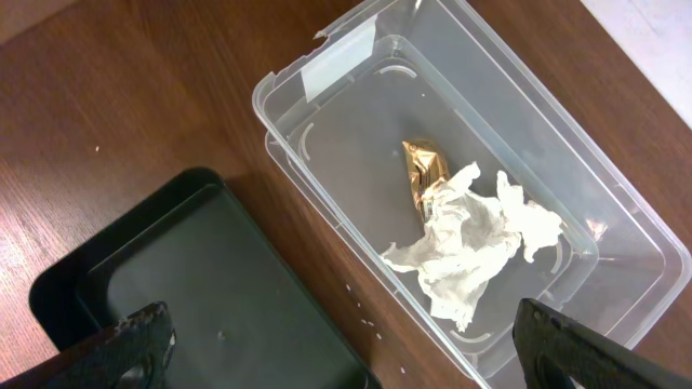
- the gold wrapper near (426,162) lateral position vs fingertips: Right 0.075 metres.
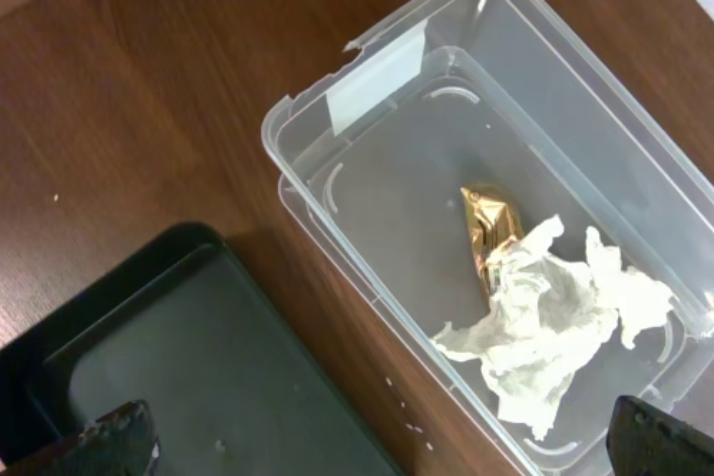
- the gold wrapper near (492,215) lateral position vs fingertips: Right 0.075 metres.
